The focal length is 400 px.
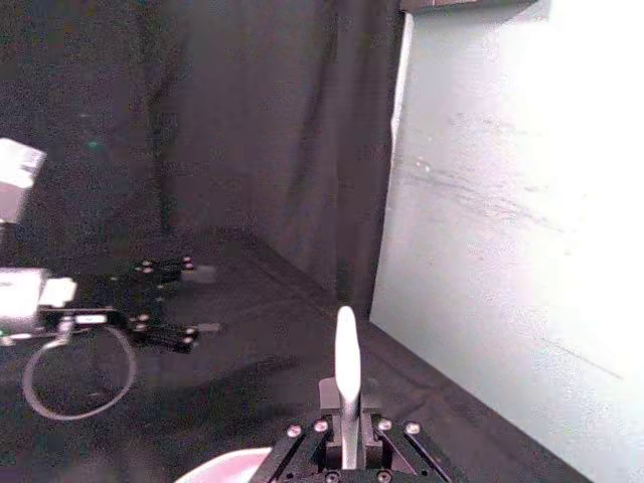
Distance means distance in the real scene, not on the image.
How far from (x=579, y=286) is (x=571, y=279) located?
0.015m

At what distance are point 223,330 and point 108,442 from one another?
7.92 inches

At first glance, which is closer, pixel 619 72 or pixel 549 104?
pixel 619 72

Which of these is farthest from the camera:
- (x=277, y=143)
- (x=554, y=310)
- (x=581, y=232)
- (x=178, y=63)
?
(x=277, y=143)

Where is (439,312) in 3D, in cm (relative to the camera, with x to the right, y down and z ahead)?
(25.2, 15.0, 84.6)

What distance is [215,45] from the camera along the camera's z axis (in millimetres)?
721

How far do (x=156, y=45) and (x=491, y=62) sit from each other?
579 mm

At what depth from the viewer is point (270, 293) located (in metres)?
0.641

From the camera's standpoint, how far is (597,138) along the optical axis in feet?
1.879

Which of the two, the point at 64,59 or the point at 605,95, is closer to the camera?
the point at 605,95

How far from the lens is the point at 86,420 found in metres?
0.373

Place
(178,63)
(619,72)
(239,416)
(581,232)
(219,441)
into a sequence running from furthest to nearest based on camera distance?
1. (178,63)
2. (581,232)
3. (619,72)
4. (239,416)
5. (219,441)

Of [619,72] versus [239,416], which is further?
[619,72]

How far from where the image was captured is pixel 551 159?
62.5cm

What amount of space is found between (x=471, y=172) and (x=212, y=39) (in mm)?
535

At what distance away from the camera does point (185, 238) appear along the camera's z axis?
81.8 cm

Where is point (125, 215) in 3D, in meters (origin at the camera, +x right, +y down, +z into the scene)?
(-0.383, -0.052, 0.771)

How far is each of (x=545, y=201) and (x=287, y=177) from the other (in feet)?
1.650

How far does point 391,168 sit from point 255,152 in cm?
30.4

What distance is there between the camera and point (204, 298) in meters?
0.607

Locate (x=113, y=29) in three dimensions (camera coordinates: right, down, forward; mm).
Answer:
(-339, -346, 639)

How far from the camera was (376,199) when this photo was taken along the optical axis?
87.9 cm

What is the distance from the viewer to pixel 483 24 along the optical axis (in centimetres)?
67.8
